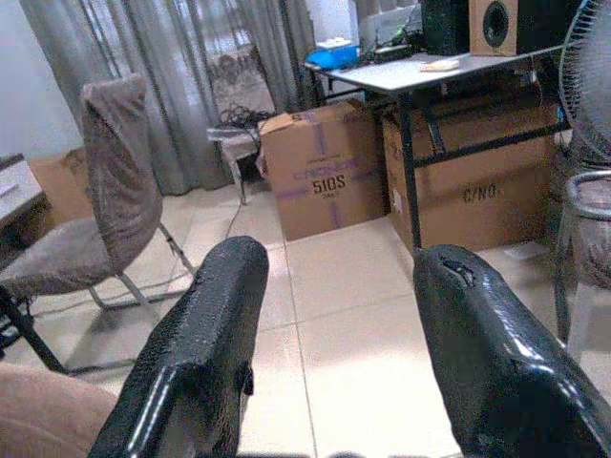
From the lens, point x=46, y=417 is about 40.7 centimetres away.
Comparing point x=215, y=286 with point x=134, y=99, the nearer to the camera is point x=215, y=286.
Point x=559, y=46 and point x=134, y=99 are 110.4 centimetres apart.
Of point x=412, y=17 and point x=559, y=46, the more remote from the camera is point x=412, y=17.
The estimated distance from point x=19, y=313 to point x=215, y=286 is 132.2 centimetres.
